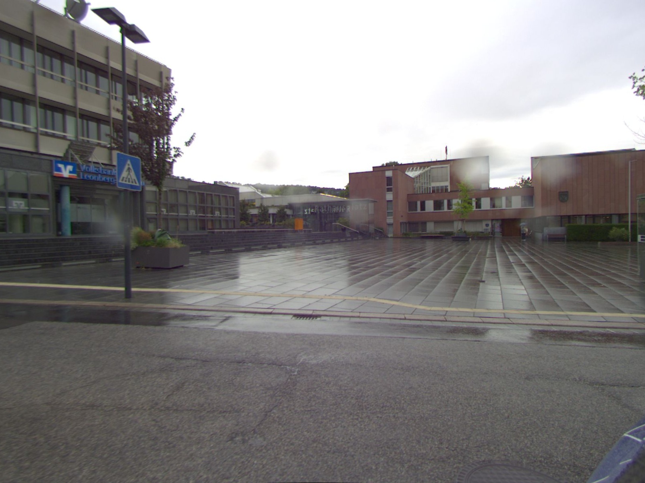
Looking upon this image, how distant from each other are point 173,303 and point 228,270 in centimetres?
556

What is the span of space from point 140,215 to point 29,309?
19648 mm

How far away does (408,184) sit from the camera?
208 ft

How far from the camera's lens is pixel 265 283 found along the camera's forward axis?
1089cm

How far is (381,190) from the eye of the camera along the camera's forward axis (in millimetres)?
58233

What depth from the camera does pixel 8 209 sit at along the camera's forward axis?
18603 millimetres

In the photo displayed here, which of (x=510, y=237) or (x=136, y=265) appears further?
(x=510, y=237)

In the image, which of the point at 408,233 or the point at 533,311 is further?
the point at 408,233

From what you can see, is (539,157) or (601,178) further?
(539,157)

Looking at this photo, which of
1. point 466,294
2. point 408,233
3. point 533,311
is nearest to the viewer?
point 533,311

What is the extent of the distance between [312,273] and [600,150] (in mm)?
46252

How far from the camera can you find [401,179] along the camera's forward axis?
58.5m

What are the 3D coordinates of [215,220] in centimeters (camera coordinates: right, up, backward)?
(-889, 168, -3320)

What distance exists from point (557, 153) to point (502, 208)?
36.2 feet

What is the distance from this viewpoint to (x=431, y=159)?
72.1m

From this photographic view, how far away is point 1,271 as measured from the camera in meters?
12.1

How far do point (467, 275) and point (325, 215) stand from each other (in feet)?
129

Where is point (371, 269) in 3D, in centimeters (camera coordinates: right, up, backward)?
(179, -99, -1465)

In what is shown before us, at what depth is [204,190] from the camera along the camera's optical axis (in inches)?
1238

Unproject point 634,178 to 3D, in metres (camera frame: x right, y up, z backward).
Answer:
(34.23, 6.73, -44.48)

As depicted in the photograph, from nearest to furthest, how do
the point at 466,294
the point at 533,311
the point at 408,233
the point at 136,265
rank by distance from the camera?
the point at 533,311 → the point at 466,294 → the point at 136,265 → the point at 408,233

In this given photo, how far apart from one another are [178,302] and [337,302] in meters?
3.38

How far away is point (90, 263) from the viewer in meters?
14.9
